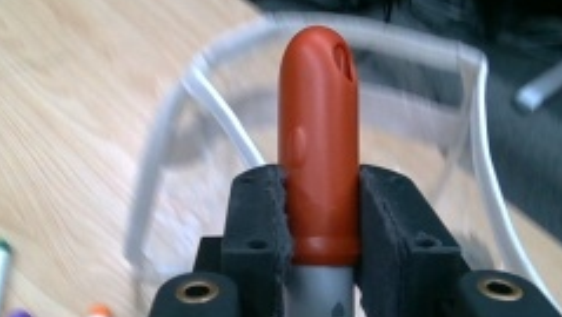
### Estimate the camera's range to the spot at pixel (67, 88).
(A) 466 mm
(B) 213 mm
A

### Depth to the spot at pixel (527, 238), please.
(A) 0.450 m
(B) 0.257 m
A

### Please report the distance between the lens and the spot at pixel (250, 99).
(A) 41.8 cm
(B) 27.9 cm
B

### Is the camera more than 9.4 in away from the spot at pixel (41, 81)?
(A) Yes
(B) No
A

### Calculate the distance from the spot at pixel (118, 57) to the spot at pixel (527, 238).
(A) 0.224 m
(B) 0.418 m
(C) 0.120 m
B

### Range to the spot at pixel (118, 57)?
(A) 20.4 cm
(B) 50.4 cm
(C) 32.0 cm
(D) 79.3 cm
B

